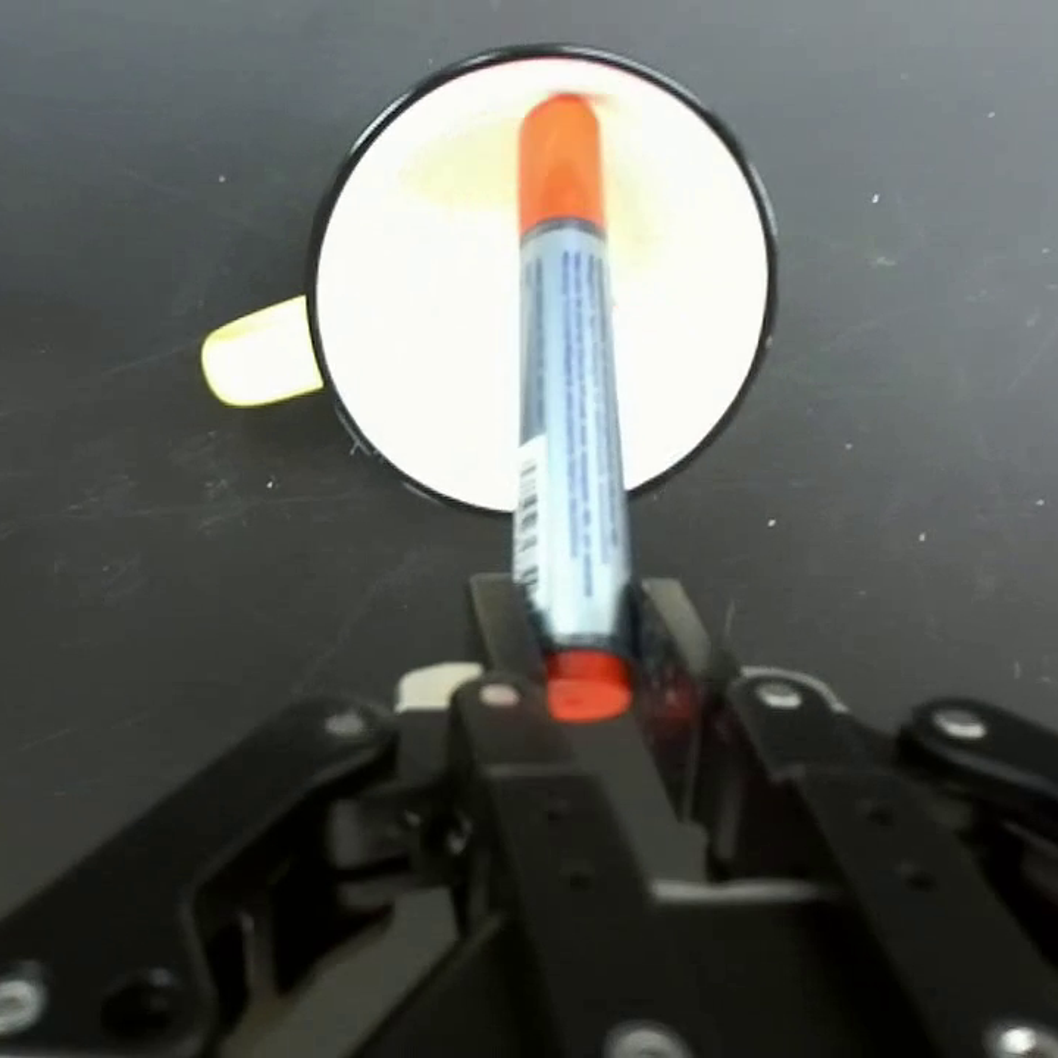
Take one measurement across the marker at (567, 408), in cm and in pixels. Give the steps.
True size ≈ 1.7 cm
Edge pixels: (519, 408), (617, 408)
Apparent size = 617 - 519 = 98 px
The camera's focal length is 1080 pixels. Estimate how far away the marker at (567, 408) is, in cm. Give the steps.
Distance from the camera = focal length × true size / apparent size = 1080 × 1.7 / 98 = 18.7 cm
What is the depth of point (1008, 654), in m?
0.342
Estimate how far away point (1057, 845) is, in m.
0.107
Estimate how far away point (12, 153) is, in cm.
29.9
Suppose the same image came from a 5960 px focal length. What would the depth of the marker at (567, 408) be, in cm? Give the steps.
Distance from the camera = focal length × true size / apparent size = 5960 × 1.7 / 98 = 103.4 cm
